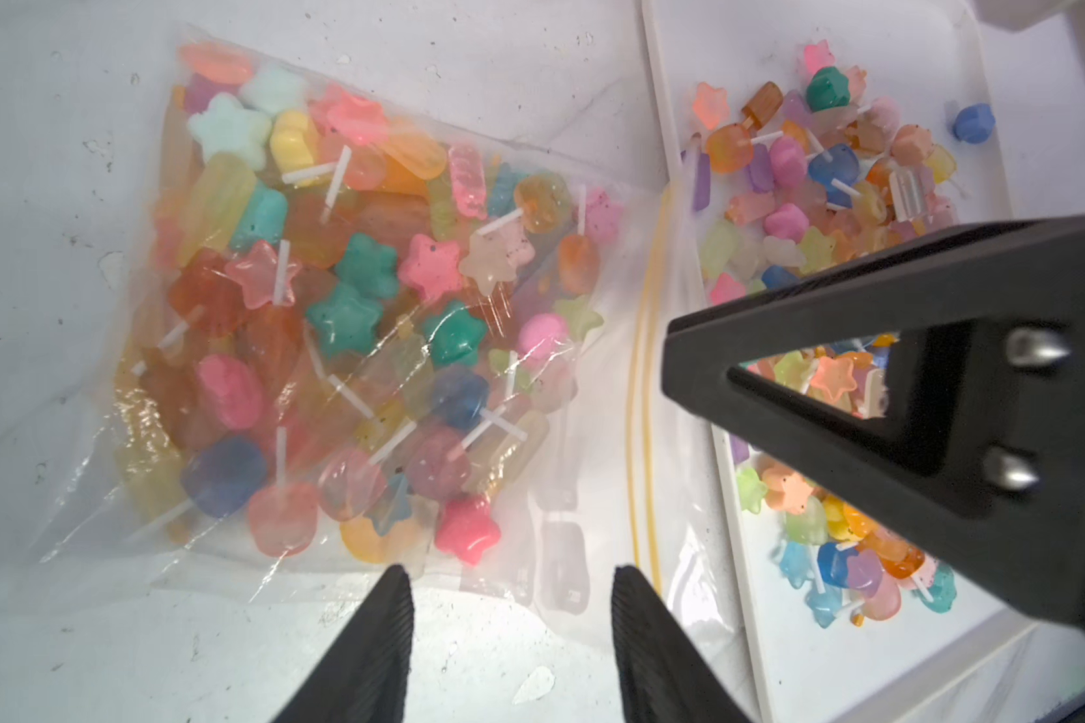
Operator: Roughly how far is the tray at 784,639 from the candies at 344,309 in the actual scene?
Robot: 25 cm
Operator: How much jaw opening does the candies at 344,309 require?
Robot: 2 cm
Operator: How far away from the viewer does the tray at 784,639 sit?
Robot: 22 cm
